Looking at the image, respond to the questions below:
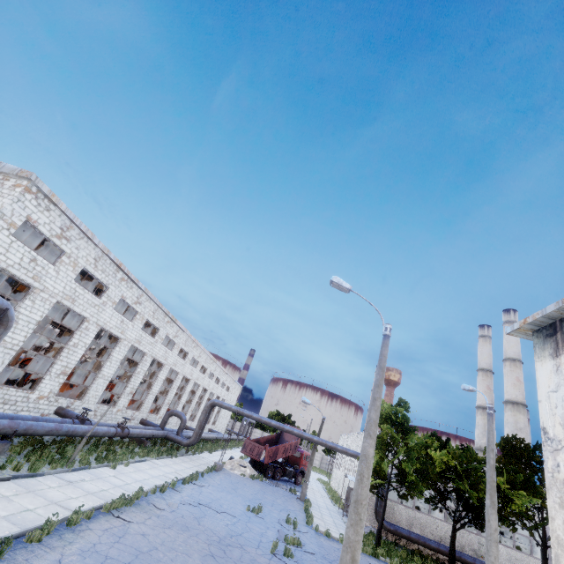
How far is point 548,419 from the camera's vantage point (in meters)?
7.72

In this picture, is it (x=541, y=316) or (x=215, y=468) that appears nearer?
(x=541, y=316)

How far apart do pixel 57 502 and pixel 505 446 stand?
2814 cm

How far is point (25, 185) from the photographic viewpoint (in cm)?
1401

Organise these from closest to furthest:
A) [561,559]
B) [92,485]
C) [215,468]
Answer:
1. [561,559]
2. [92,485]
3. [215,468]

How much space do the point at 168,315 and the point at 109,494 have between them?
18.4m

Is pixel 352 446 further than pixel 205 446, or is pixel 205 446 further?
pixel 352 446

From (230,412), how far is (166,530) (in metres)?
59.5

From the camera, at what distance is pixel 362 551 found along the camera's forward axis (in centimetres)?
1753

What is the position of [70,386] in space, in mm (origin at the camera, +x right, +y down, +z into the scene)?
(-17732, 8737, 23594)

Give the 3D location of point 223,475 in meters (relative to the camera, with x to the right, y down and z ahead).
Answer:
(-5.03, 16.60, 24.20)

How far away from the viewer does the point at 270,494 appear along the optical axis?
23641 millimetres

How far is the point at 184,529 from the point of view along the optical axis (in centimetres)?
1152

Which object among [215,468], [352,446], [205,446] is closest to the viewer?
[215,468]

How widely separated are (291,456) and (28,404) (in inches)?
1137

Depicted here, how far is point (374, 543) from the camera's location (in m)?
19.2

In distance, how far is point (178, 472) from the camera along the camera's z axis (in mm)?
19422

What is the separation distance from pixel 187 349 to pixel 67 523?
27590 mm

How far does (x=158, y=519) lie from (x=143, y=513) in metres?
0.67

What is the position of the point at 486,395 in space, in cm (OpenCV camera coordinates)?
(3299, 1823, 4541)

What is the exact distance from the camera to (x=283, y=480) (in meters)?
33.8

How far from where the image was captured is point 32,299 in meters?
15.7

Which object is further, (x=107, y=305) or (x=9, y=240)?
(x=107, y=305)
